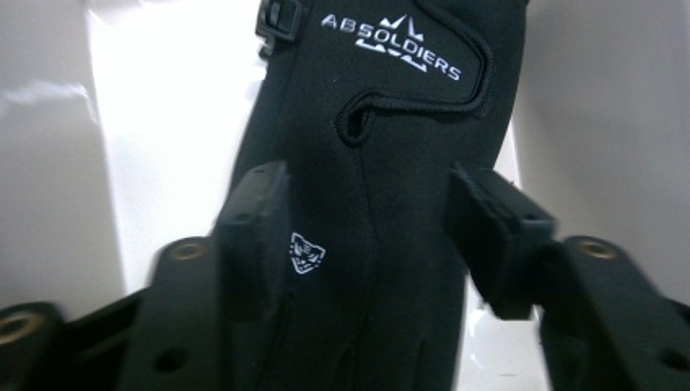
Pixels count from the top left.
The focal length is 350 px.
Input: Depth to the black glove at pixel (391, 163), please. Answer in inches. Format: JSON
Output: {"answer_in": 5.0}
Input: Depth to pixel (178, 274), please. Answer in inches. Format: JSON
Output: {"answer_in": 2.5}
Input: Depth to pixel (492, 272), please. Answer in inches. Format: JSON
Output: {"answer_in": 3.2}
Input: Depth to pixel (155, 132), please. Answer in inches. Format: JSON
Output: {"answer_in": 5.6}
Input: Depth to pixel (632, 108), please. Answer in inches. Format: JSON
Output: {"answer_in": 7.2}
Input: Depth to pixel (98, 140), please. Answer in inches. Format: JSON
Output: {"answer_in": 5.5}
